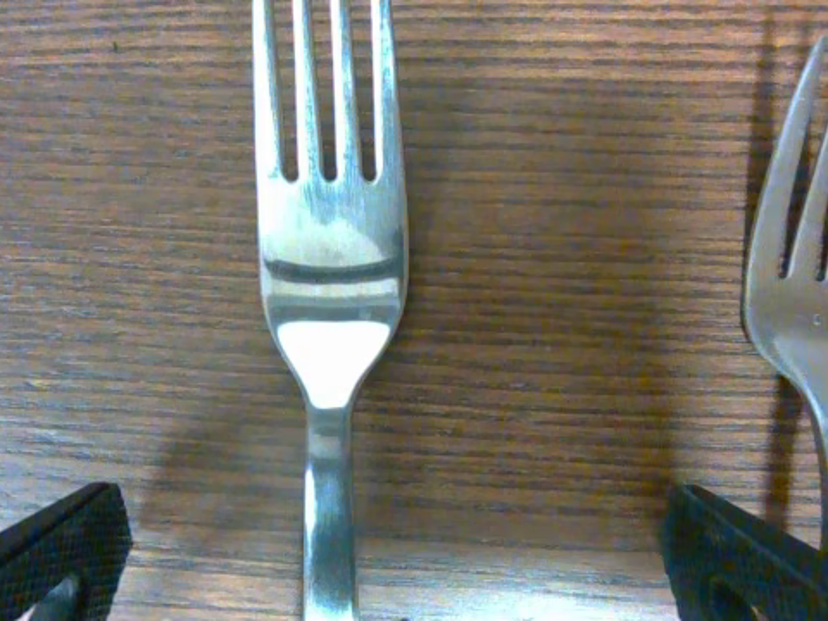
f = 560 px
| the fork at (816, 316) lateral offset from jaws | right by 0.08 m |
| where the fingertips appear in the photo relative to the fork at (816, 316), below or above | below |
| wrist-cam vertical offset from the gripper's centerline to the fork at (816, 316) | up by 0.03 m |
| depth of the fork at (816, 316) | 0.10 m |
